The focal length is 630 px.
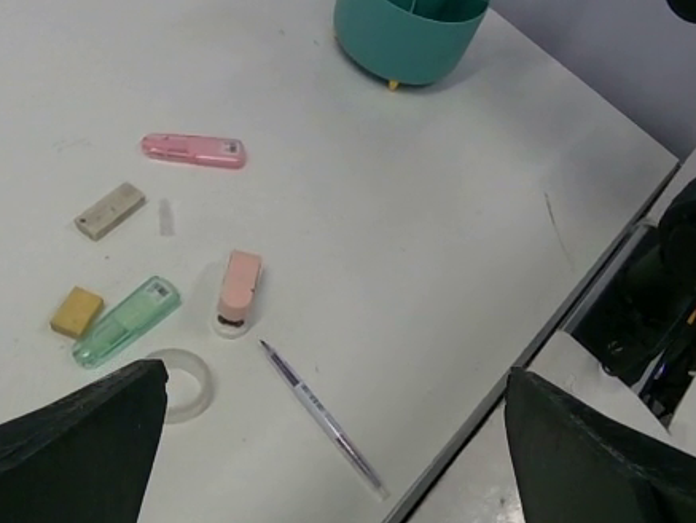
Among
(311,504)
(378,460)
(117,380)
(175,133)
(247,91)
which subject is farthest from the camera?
(247,91)

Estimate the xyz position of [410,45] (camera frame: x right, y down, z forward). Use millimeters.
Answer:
(60, -207, 617)

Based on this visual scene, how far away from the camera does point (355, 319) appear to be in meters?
0.503

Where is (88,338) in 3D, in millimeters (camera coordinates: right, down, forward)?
(-177, 53, 425)

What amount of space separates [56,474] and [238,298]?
1.132 ft

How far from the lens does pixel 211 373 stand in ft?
1.453

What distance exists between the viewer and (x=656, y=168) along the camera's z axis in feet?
2.408

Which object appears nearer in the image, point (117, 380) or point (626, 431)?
point (626, 431)

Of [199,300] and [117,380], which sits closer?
[117,380]

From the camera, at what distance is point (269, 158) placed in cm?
57.2

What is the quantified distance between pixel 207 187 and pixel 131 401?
1.385ft

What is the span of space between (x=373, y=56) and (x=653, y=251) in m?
0.326

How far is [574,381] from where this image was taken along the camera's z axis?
0.522m

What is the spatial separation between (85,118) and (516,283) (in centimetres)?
40.3

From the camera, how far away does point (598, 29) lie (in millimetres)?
786

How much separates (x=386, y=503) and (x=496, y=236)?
0.926 ft

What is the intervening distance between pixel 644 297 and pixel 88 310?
471 millimetres

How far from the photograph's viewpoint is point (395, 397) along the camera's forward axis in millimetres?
473

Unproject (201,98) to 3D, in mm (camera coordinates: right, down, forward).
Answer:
(-135, -149, 589)

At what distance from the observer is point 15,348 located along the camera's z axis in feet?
1.362

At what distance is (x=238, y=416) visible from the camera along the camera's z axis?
43.1cm

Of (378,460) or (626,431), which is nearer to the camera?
(626,431)

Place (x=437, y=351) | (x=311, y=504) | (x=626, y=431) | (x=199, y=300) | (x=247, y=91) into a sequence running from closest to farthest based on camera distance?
(x=626, y=431), (x=311, y=504), (x=199, y=300), (x=437, y=351), (x=247, y=91)
